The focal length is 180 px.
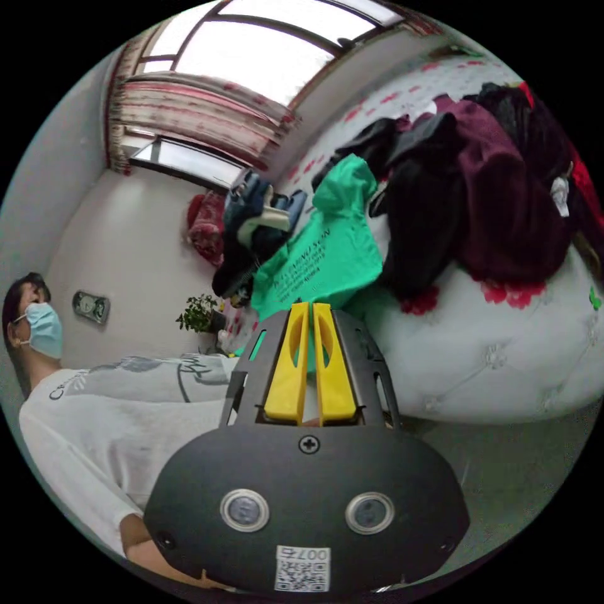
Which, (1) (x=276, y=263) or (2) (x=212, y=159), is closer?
(1) (x=276, y=263)

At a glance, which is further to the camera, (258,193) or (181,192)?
(181,192)

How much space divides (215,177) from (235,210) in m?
1.80

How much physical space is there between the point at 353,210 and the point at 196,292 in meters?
2.25

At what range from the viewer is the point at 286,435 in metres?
0.05

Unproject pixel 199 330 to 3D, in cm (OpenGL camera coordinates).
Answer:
(-108.5, -22.5, -167.7)

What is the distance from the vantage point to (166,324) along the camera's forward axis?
6.213ft

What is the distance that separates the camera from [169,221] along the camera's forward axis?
1934mm

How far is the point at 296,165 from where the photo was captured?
5.468 ft

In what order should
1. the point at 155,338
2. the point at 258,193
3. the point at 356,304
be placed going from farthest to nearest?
the point at 155,338 → the point at 258,193 → the point at 356,304

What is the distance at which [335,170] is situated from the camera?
592 millimetres

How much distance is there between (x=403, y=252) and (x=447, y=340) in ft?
0.68

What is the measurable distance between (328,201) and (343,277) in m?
0.34

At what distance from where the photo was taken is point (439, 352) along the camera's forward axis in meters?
0.30

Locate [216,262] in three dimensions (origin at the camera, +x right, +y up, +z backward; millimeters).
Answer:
(-1174, 625, -2204)

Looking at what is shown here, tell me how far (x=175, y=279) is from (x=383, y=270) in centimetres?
248.4

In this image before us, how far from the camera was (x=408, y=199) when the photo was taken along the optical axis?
0.992 feet

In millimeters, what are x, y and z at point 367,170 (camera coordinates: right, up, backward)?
(237, 517, -523)

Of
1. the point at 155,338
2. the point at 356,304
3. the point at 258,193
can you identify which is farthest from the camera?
the point at 155,338

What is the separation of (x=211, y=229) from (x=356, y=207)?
1.89 metres

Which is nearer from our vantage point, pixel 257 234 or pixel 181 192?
pixel 257 234

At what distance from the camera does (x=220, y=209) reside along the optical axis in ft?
6.28

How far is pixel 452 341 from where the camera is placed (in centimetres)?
28.1
